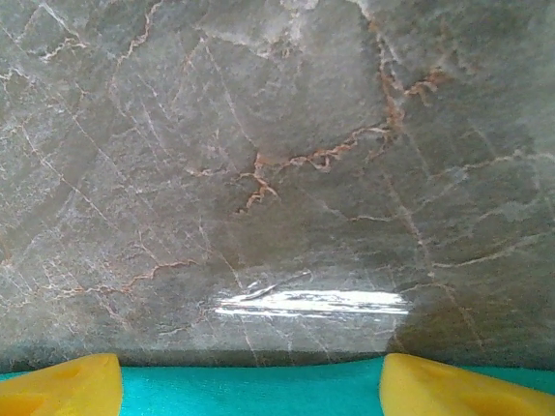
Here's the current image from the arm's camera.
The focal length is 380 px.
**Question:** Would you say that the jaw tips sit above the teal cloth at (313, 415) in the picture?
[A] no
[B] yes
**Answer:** B

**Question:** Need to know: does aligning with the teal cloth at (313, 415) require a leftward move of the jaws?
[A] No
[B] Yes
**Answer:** A

